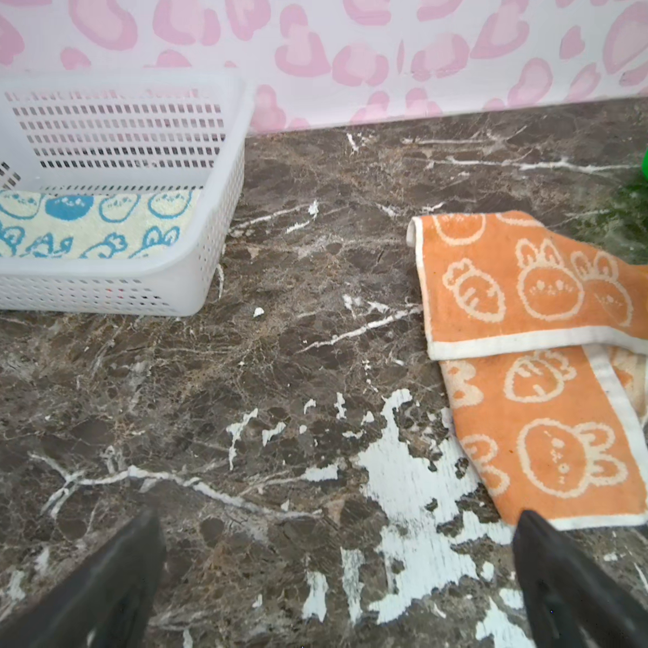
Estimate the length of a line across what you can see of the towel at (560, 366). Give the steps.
Physical span ≈ 21.5 cm
Opposite edges: (556, 234), (566, 528)
Span in pixels = sqrt((566 - 556)^2 + (528 - 234)^2) = 294 px
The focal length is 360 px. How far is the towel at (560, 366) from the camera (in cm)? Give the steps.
Depth = focal length * physical span / span in pixels = 360 * 21.5 / 294 = 26.3 cm
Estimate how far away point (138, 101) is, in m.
0.401
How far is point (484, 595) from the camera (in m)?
0.220
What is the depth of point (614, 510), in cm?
22.8
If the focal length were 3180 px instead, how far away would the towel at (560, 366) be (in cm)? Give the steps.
Depth = focal length * physical span / span in pixels = 3180 * 21.5 / 294 = 232.6 cm
